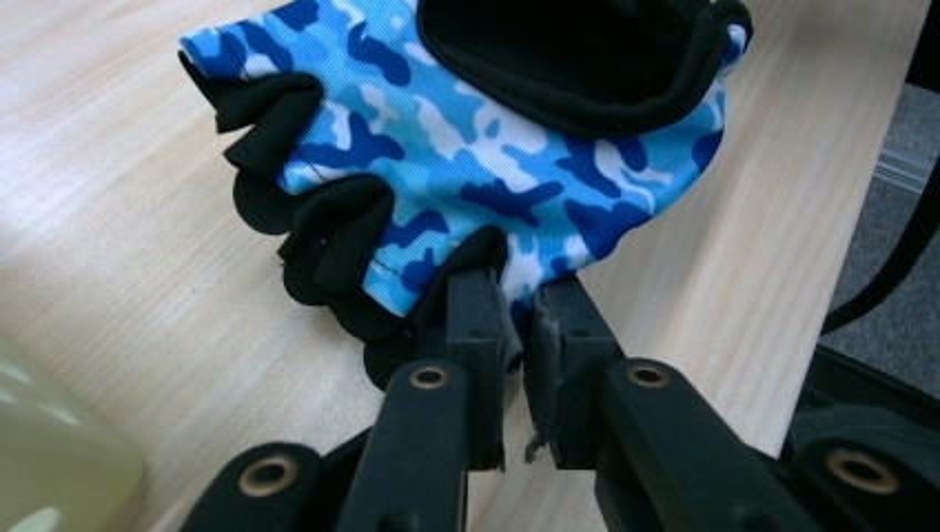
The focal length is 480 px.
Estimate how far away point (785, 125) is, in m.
0.159
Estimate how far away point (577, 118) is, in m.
0.086
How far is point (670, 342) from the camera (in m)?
0.122
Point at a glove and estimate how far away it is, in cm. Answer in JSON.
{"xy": [482, 131], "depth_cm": 8.9}
